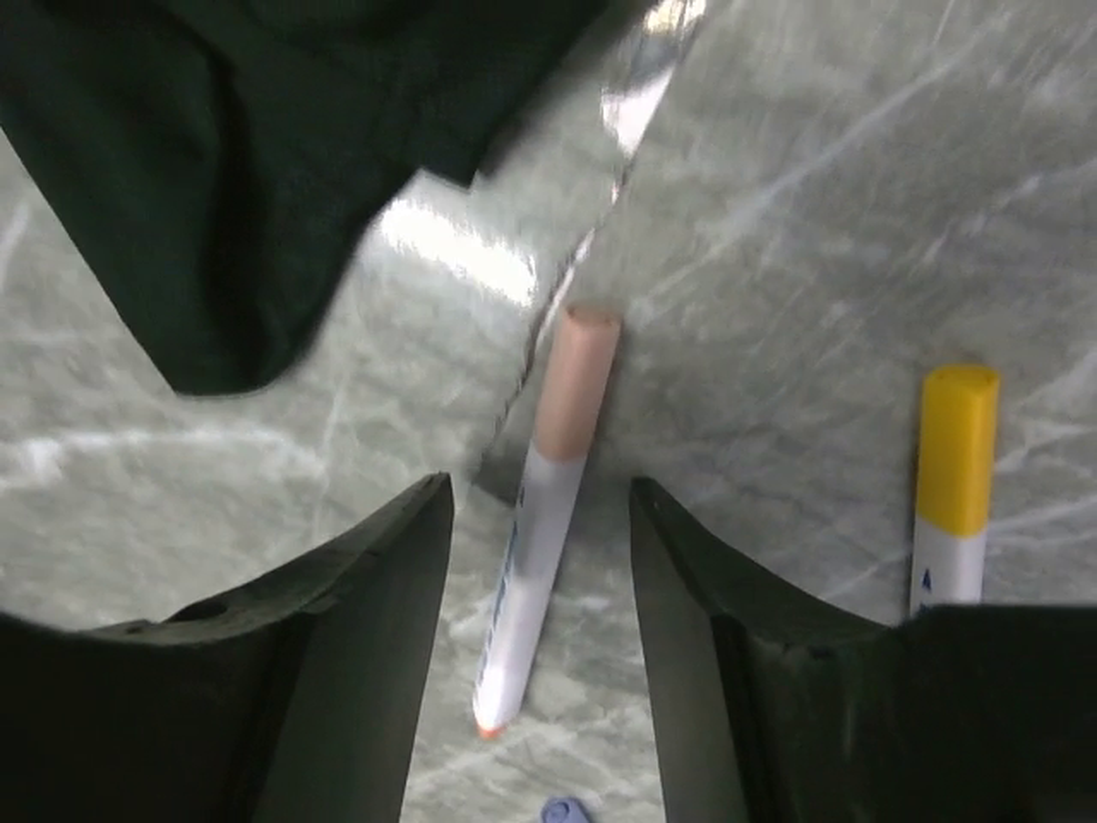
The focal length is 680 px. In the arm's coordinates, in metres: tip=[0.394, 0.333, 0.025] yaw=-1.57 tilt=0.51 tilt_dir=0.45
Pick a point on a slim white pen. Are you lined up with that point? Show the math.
Slim white pen: at (588, 333)
Where the gripper would land: (537, 491)
Offset right in the picture ≈ 0.011 m
Offset up in the picture ≈ 0.037 m
Picture right, in the arm's axes = (cos(yaw), sin(yaw)) = (cos(-1.57), sin(-1.57)) = (0.001, -1.000)
Picture up, in the arm's axes = (-sin(yaw), cos(yaw)) = (1.000, 0.001)
Move = offset right × picture right + offset up × picture up = 0.011 × (0.001, -1.000) + 0.037 × (1.000, 0.001) = (0.037, -0.011) m
New position = tip + move = (0.394, 0.333) + (0.037, -0.011) = (0.431, 0.322) m
Length of the move = √(0.037² + (-0.011)²) = 0.039 m
Lined up (within 0.02 m)? 0.039 ≥ 0.02, so no
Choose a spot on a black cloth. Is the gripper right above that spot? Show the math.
Black cloth: at (215, 146)
Where the gripper would land: (537, 491)
Offset right in the picture ≈ -0.061 m
Offset up in the picture ≈ 0.071 m
Picture right, in the arm's axes = (cos(yaw), sin(yaw)) = (cos(-1.57), sin(-1.57)) = (0.001, -1.000)
Picture up, in the arm's axes = (-sin(yaw), cos(yaw)) = (1.000, 0.001)
Move = offset right × picture right + offset up × picture up = -0.061 × (0.001, -1.000) + 0.071 × (1.000, 0.001) = (0.071, 0.061) m
New position = tip + move = (0.394, 0.333) + (0.071, 0.061) = (0.465, 0.394) m
Length of the move = √(0.071² + 0.061²) = 0.094 m
Lined up (within 0.02 m)? 0.094 ≥ 0.02, so no
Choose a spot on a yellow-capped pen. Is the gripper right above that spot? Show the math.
Yellow-capped pen: at (957, 393)
Where the gripper would land: (537, 491)
Offset right in the picture ≈ 0.078 m
Offset up in the picture ≈ 0.031 m
Picture right, in the arm's axes = (cos(yaw), sin(yaw)) = (cos(-1.57), sin(-1.57)) = (0.001, -1.000)
Picture up, in the arm's axes = (-sin(yaw), cos(yaw)) = (1.000, 0.001)
Move = offset right × picture right + offset up × picture up = 0.078 × (0.001, -1.000) + 0.031 × (1.000, 0.001) = (0.031, -0.078) m
New position = tip + move = (0.394, 0.333) + (0.031, -0.078) = (0.425, 0.255) m
Length of the move = √(0.031² + (-0.078)²) = 0.084 m
Lined up (within 0.02 m)? 0.084 ≥ 0.02, so no
